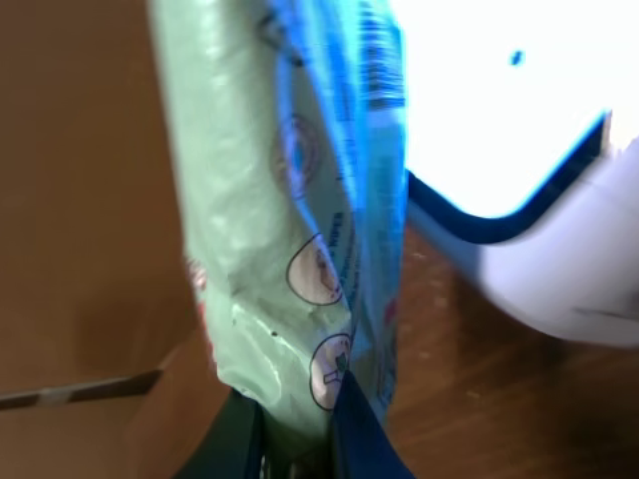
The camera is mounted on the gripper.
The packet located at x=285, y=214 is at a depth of 7.8 centimetres.
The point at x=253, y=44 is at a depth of 7.2 centimetres.
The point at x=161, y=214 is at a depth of 30.0 centimetres.
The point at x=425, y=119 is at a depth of 11.2 centimetres.
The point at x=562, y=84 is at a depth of 9.0 centimetres.
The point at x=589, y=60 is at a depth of 8.6 centimetres.
